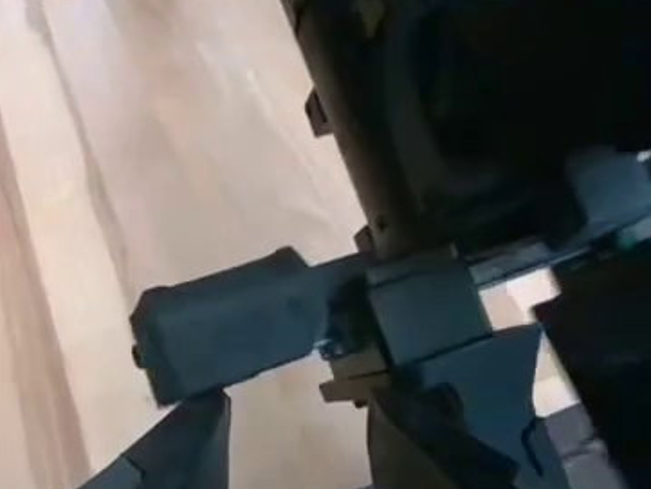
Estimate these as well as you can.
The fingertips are 16.1 cm off the table.
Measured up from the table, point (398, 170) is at 16.6 cm.
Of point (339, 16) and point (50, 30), point (339, 16) is higher.
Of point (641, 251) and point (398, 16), point (641, 251) is lower.
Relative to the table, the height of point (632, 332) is 14.3 cm.
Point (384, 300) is 15.9 cm above the table.
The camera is 26.4 cm above the table.
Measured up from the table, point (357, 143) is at 16.5 cm.
